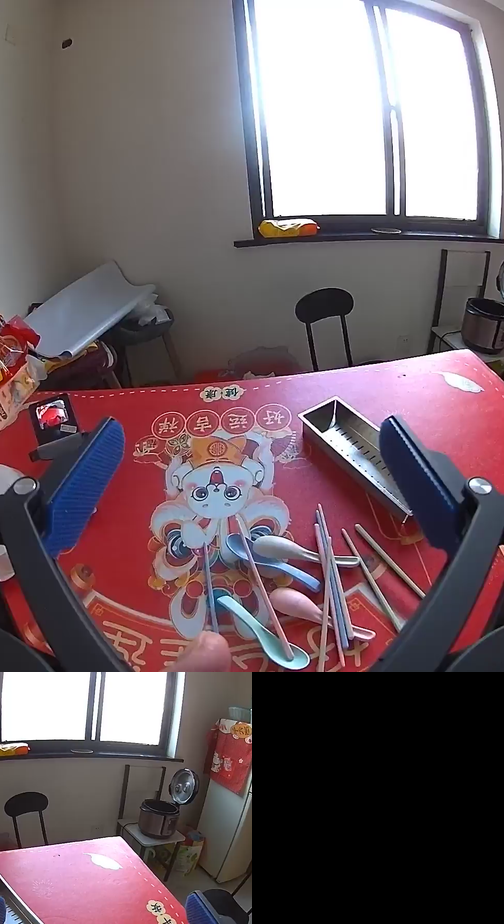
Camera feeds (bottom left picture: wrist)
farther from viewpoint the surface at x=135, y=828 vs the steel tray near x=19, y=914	The surface at x=135, y=828
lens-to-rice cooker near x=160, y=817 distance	4.8 feet
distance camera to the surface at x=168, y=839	5.1 feet
